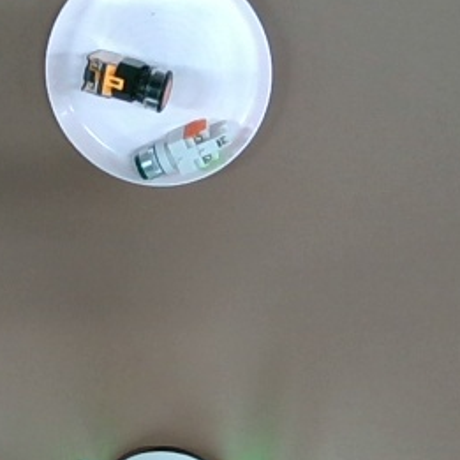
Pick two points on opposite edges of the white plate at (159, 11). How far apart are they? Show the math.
Real span ≈ 18.2 cm
Edges: (46, 71), (270, 71)
Apparent span = 270 - 46 = 224 px
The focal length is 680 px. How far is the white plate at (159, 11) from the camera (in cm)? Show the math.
Distance = focal length * real span / apparent span = 680 * 18.2 / 224 = 55.2 cm
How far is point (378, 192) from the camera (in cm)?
60.5
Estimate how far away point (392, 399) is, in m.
0.715
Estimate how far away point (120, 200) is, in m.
0.622
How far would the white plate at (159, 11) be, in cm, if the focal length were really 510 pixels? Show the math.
Distance = focal length * real span / apparent span = 510 * 18.2 / 224 = 41.4 cm
